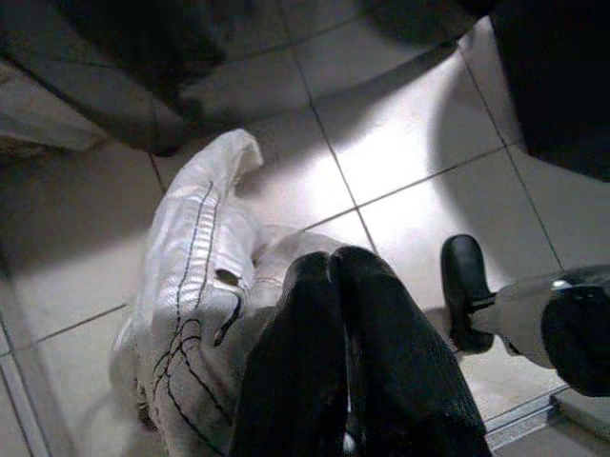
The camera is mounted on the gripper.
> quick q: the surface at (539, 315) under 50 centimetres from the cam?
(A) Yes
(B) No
A
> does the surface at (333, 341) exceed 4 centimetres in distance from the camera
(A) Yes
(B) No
A
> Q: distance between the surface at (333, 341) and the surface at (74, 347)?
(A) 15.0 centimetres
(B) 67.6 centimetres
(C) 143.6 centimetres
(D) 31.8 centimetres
B
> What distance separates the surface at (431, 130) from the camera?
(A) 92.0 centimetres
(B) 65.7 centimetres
B
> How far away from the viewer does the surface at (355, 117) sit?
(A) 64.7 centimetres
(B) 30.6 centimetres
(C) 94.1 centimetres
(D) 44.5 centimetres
A
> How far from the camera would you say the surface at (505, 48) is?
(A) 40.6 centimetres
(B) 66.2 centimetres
B
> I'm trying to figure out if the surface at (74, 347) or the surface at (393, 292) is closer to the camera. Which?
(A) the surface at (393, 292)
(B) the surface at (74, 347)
A
